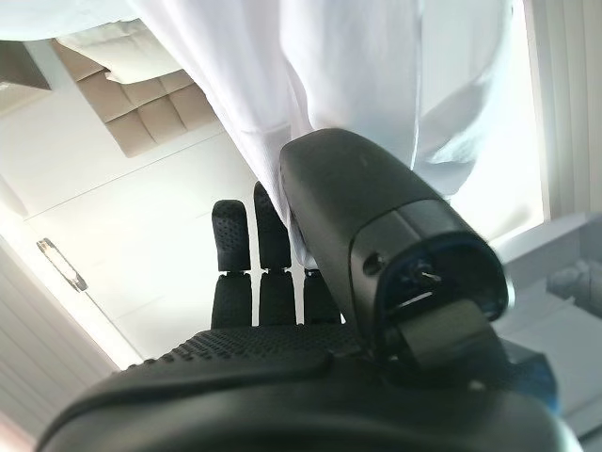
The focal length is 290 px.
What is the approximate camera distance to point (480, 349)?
4.7 cm

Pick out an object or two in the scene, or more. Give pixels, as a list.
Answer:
- white cloth [358, 66]
